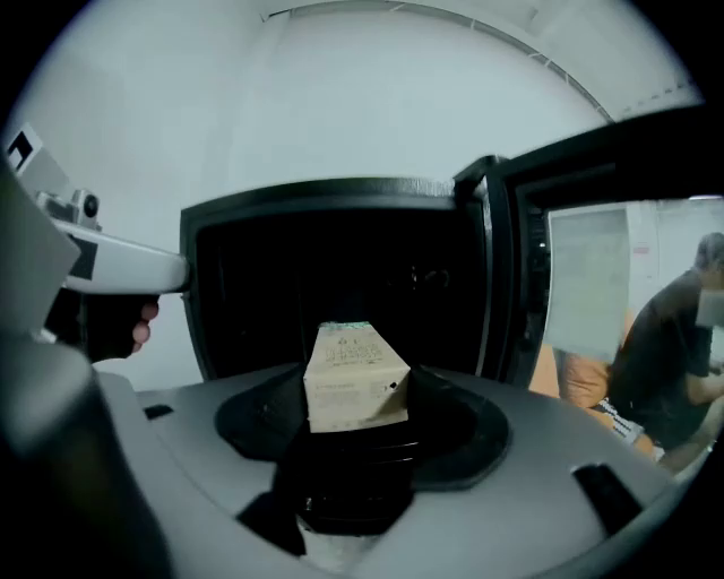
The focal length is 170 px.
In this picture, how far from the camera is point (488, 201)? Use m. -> It's about 0.14m away.
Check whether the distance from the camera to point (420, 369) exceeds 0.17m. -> no
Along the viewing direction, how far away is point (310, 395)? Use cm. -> It's 7cm away.
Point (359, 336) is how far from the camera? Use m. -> 0.12m from the camera.
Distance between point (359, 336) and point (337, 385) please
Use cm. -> Around 5cm, point to point.
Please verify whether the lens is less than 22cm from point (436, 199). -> yes
